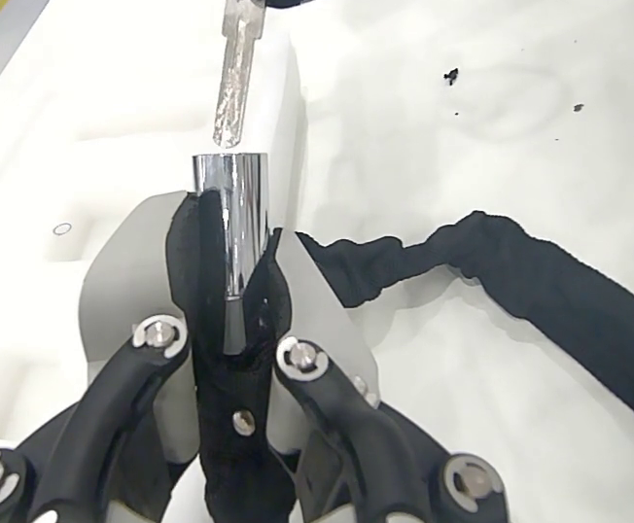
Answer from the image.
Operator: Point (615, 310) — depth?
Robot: 19.0 cm.
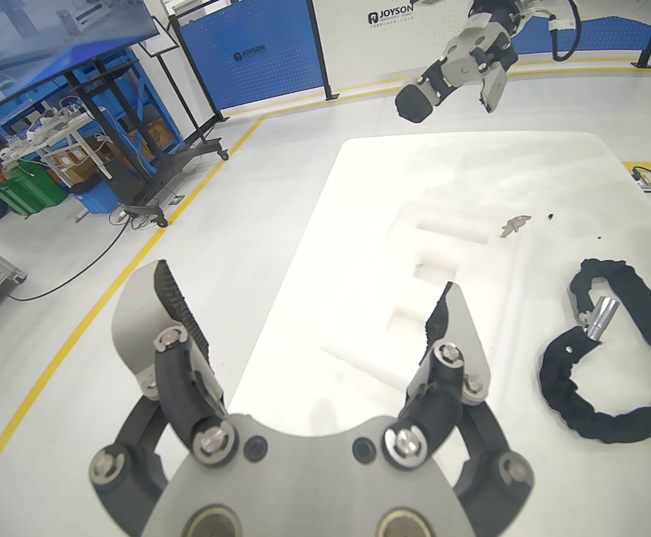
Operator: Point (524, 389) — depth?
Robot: 26.7 cm.
